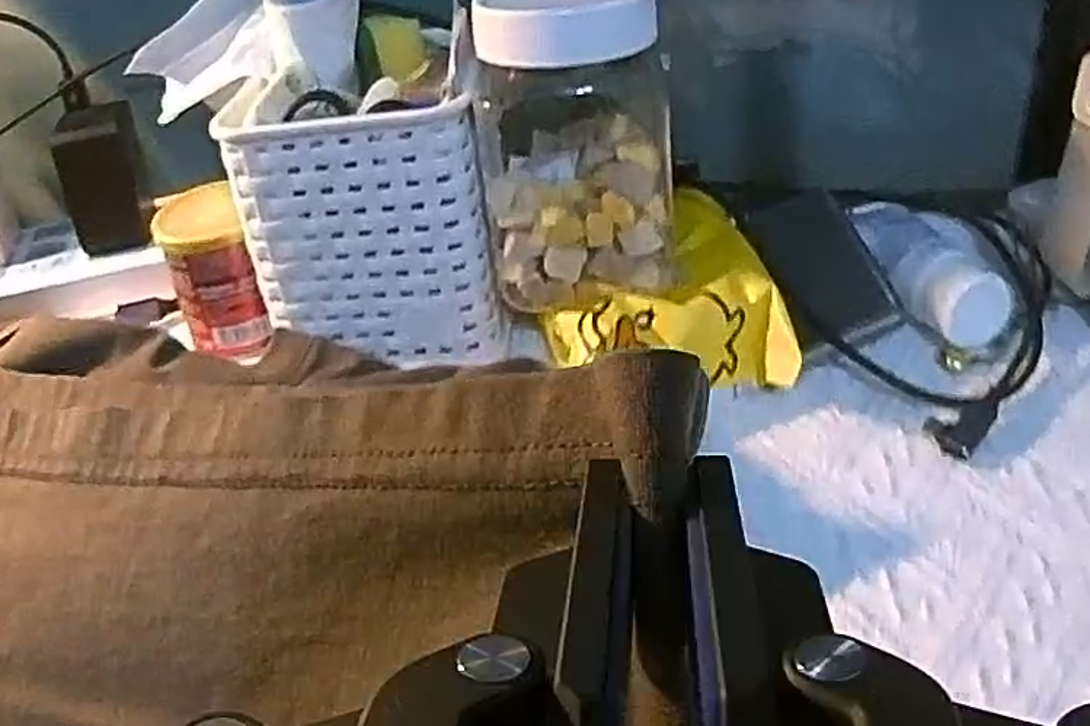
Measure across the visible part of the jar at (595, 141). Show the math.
Physical size ≈ 6.5 cm
Edges: (481, 151), (670, 136)
Apparent size = sqrt((670 - 481)^2 + (151 - 136)^2) = 190 px
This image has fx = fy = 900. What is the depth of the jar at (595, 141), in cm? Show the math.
Depth = focal length * physical size / apparent size = 900 * 6.5 / 190 = 30.8 cm
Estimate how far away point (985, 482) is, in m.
0.29
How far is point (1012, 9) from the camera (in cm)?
46.2
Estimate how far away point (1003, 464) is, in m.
0.29
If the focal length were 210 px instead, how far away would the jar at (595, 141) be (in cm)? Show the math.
Depth = focal length * physical size / apparent size = 210 * 6.5 / 190 = 7.2 cm
